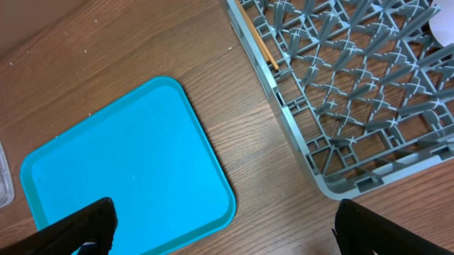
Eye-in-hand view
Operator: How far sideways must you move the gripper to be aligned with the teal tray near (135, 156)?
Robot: Should be 180 millimeters left.
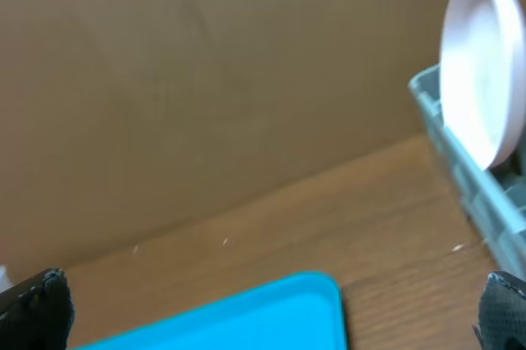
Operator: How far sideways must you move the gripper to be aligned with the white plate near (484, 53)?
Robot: Should be 206 millimeters right.
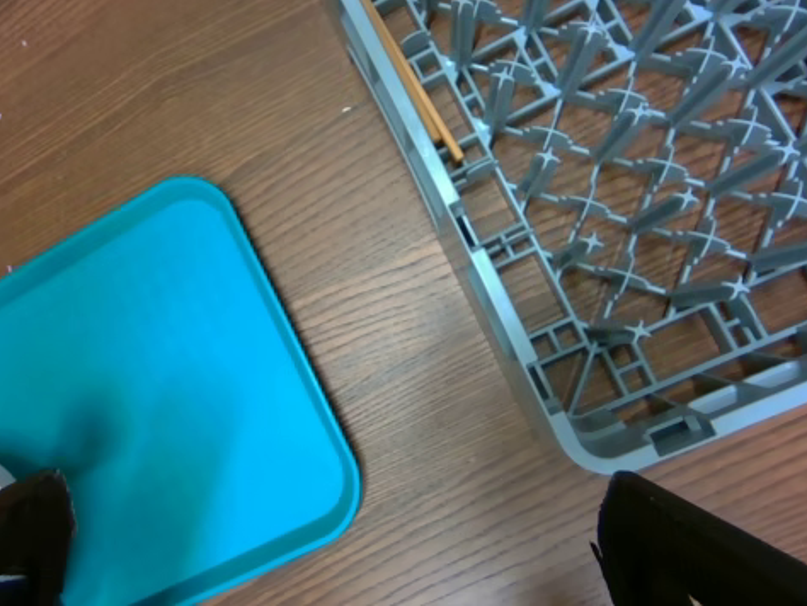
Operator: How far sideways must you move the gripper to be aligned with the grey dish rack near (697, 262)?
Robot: Should be 232 millimeters right.
